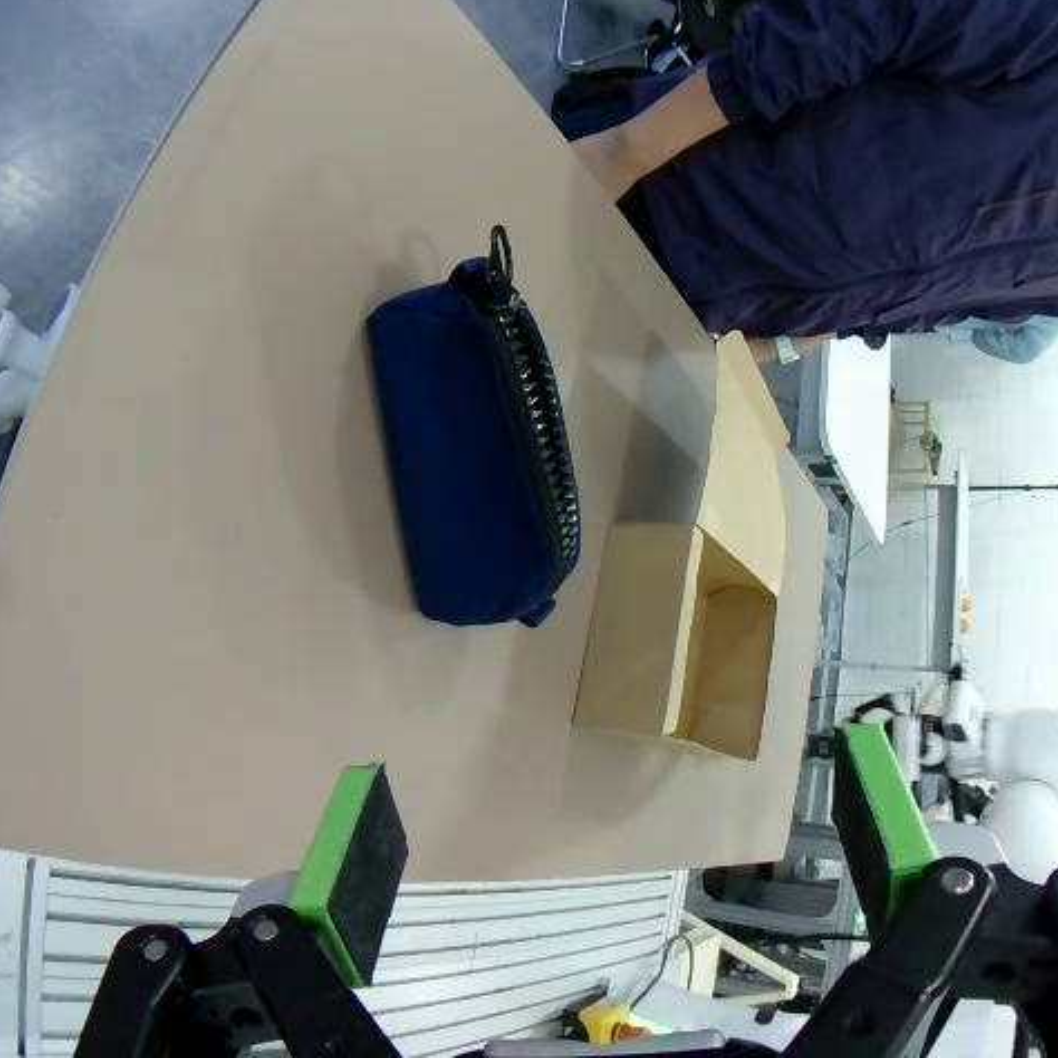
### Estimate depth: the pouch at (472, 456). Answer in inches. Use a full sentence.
Seen from the camera, the pouch at (472, 456) lies at a depth of 18.1 in.

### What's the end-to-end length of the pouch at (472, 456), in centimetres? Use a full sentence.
At its longest, the pouch at (472, 456) measures roughly 20.5 cm.

